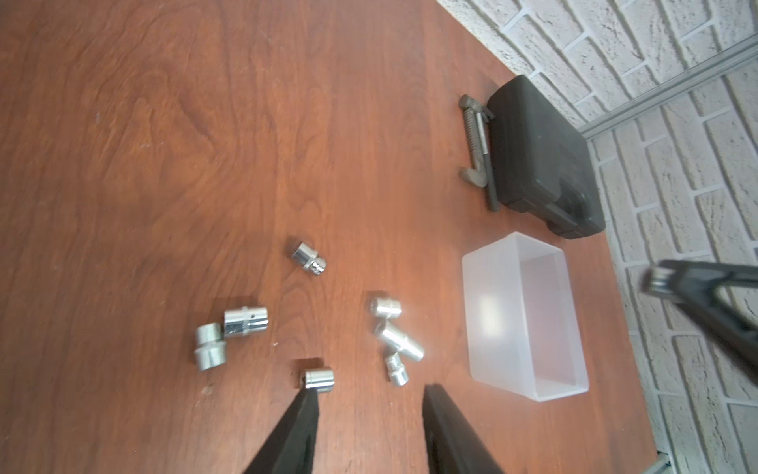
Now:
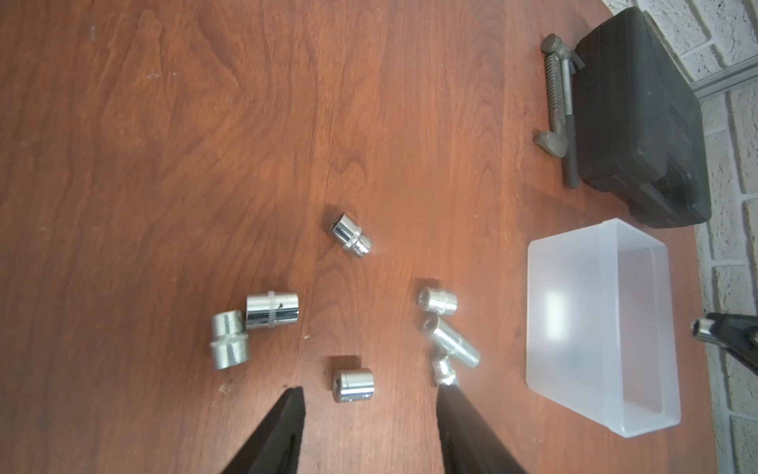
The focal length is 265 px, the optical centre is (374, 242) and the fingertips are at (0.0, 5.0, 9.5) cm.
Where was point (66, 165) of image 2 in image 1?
[75, 217]
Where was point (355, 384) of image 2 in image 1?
[318, 379]
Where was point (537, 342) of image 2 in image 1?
[476, 338]
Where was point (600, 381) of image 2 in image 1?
[519, 360]
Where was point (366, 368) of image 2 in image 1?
[327, 367]
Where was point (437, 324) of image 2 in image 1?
[385, 327]
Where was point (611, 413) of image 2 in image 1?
[527, 384]
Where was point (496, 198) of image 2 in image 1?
[431, 223]
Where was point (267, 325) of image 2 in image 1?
[242, 333]
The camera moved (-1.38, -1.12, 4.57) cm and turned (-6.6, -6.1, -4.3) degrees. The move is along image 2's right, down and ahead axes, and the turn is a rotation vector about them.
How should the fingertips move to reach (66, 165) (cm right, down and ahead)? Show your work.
Match in image 1: (75, 217)
Lens distortion: small
With the camera's turn undone = (75, 217) rotated by (6.6, 6.1, 4.3) degrees = (131, 170)
Parallax in x = 131 - 66 = 65 px
Pixels from centre = 131 - 374 = -243 px
Depth = (focal length × move right - pixels from centre × move ahead) / parallax = (265 × (-1.38) - (-243) × 4.57) / 65 = (-365.7 - (-1110.51)) / 65 = 744.81 / 65 = 11.5 cm
Right of the camera ≈ -13.4 cm
Down from the camera ≈ -3.1 cm
From the fingertips = (right, down, depth) - fingertips = (-13.4, -3.1, 11.5) - (0.0, 5.0, 9.5) = (-13.4, -8.1, 2.0) cm
Would the fingertips close on that exact spot? no
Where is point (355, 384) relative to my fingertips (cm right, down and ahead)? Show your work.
Match in image 1: (318, 379)
Lens distortion: small
With the camera's turn undone = (318, 379) rotated by (6.6, 6.1, 4.3) degrees = (341, 337)
Parallax in y = 337 - 384 = -47 px
Pixels from centre = 337 - 242 = 95 px
Depth = (focal length × move down - pixels from centre × move ahead) / parallax = (265 × (-1.12) - 95 × 4.57) / (-47) = (-296.8 - 434.15) / (-47) = -730.95 / (-47) = 15.6 cm
Right of the camera ≈ -1.1 cm
Down from the camera ≈ 7.8 cm
From the fingertips = (right, down, depth) - fingertips = (-1.1, 7.8, 15.6) - (0.0, 5.0, 9.5) = (-1.1, 2.8, 6.1) cm
Would the fingertips close on that exact spot? no
